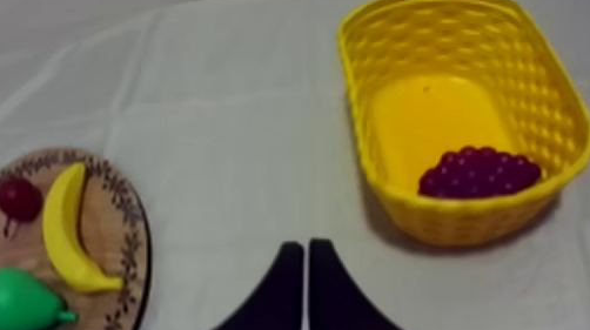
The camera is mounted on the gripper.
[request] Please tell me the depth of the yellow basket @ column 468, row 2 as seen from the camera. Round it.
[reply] 0.38 metres.
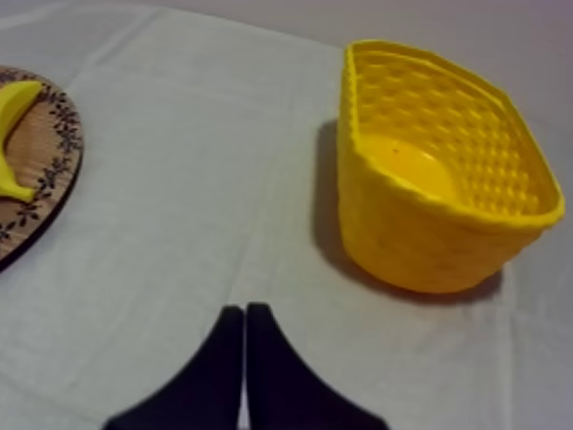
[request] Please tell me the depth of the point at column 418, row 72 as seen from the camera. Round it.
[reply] 0.42 metres.
